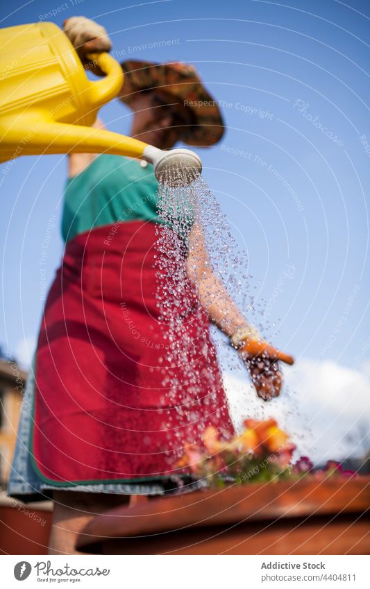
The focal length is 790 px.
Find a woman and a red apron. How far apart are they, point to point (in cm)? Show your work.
Woman: pixel (116, 321), depth ≈ 205.6 cm
Red apron: pixel (114, 367), depth ≈ 202.4 cm
Offset across the image ≈ 11.7 cm
Depth offset = 205.6 - 202.4 = 3.2 cm
Total distance = √(offset across the image² + depth offset²) = √(11.7² + 3.2²) = 12.1 cm
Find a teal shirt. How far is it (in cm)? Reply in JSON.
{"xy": [109, 195], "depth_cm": 217.7}
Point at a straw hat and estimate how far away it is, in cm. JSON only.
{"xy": [179, 89], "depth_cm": 238.4}
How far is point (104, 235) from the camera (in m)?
2.153
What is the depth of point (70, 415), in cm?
194.5
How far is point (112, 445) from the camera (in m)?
1.945
